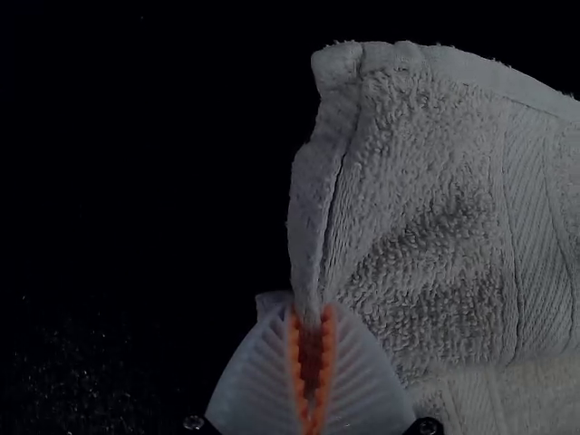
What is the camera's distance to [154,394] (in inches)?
6.51

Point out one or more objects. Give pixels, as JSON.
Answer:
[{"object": "towel", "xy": [426, 208]}]

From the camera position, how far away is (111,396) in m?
0.16

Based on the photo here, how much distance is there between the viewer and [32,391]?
155 mm

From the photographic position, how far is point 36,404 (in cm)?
15.4

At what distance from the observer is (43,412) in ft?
0.51

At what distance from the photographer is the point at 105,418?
0.16m

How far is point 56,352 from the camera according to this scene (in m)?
0.16

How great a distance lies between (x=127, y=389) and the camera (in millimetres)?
164
